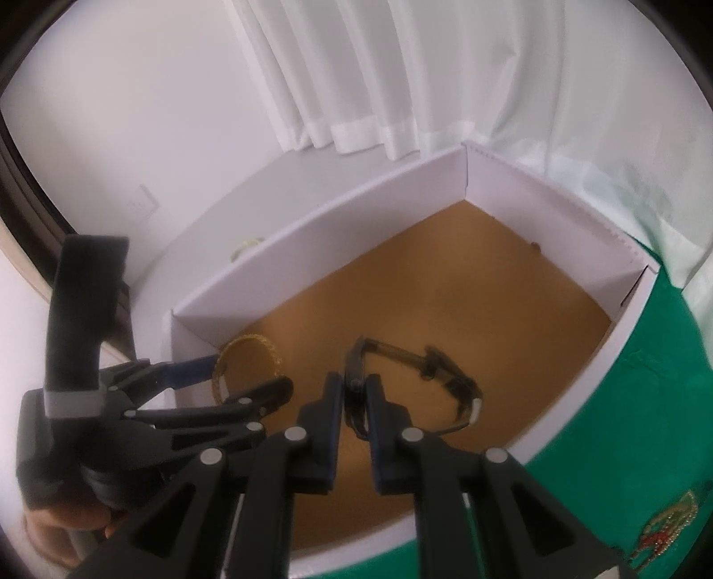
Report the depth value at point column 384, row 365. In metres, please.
Somewhere near 0.287 metres.
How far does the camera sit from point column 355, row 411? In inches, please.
The camera is 4.6 inches from point column 355, row 411.
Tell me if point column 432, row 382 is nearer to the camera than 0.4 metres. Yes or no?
yes
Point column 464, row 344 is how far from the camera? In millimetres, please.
It's about 273 millimetres away.
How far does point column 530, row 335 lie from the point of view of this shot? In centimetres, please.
Estimated at 25.4 centimetres.
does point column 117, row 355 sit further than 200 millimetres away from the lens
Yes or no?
yes
